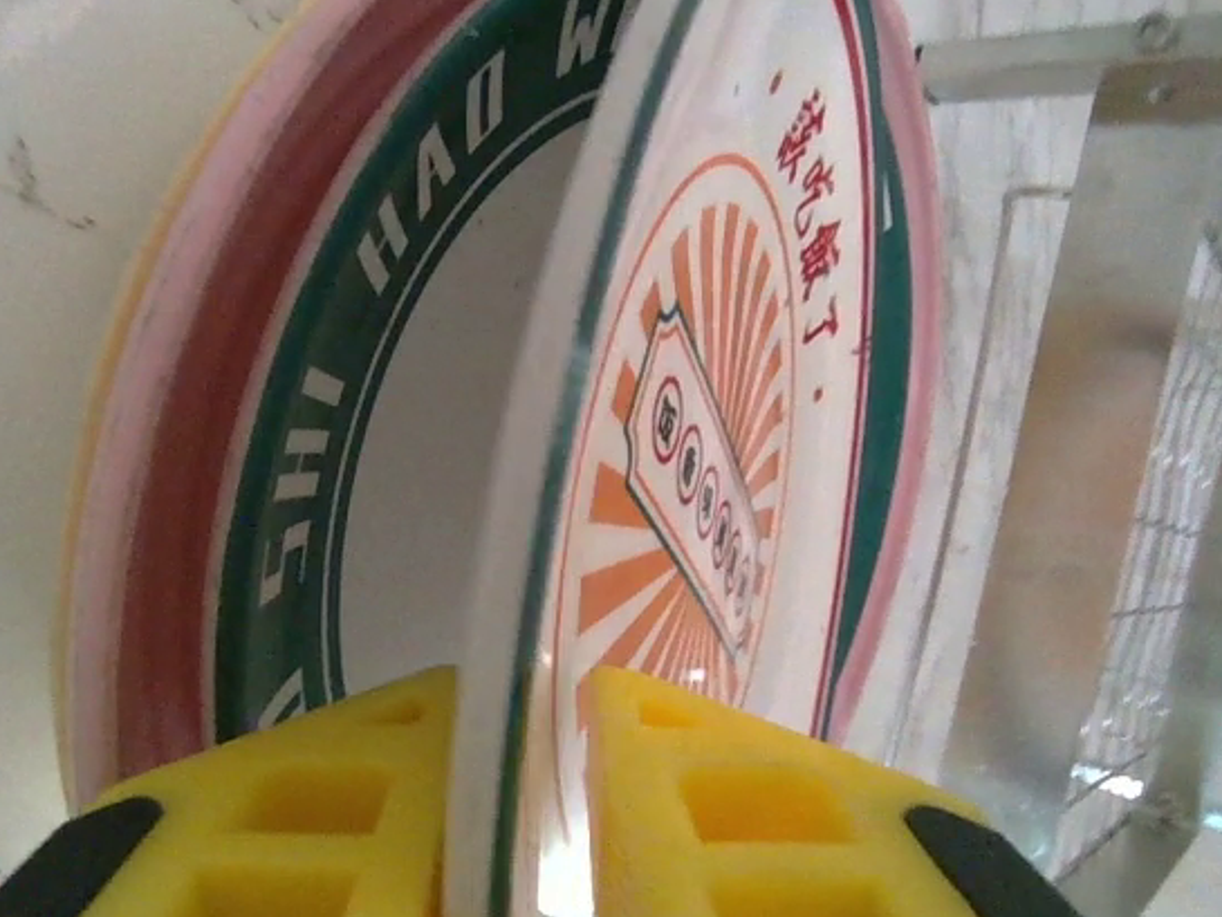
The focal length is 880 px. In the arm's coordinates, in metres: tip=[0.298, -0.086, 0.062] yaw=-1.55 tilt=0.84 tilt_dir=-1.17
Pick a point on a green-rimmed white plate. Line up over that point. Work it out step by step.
Green-rimmed white plate: pixel (315, 469)
Spot straight below the gripper: (317, 598)
Error right in the image ≈ 0.000 m
Error up in the image ≈ 0.019 m
Image right, in the arm's axes = (cos(yaw), sin(yaw)) = (cos(-1.55), sin(-1.55)) = (0.021, -1.000)
Image up, in the arm's axes = (-sin(yaw), cos(yaw)) = (1.000, 0.021)
Move = error right * image right + error up * image up = 0.000 * (0.021, -1.000) + 0.019 * (1.000, 0.021) = (0.019, 0.000) m
Target = tip + move = (0.298, -0.086) + (0.019, 0.000) = (0.317, -0.086) m
Distance to move = sqrt(0.019^2 + 0.000^2) = 0.019 m
Lined up before moving (within 0.02 m)? 0.019 < 0.02, so yes
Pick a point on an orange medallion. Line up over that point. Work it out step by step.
Orange medallion: pixel (729, 447)
Spot straight below the gripper: (317, 598)
Error right in the image ≈ 0.068 m
Error up in the image ≈ 0.015 m
Image right, in the arm's axes = (cos(yaw), sin(yaw)) = (cos(-1.55), sin(-1.55)) = (0.021, -1.000)
Image up, in the arm's axes = (-sin(yaw), cos(yaw)) = (1.000, 0.021)
Move = error right * image right + error up * image up = 0.068 * (0.021, -1.000) + 0.015 * (1.000, 0.021) = (0.016, -0.068) m
Target = tip + move = (0.298, -0.086) + (0.016, -0.068) = (0.314, -0.154) m
Distance to move = sqrt(0.016^2 + (-0.068)^2) = 0.070 m
Lined up before moving (within 0.02 m)? 0.070 >= 0.02, so no
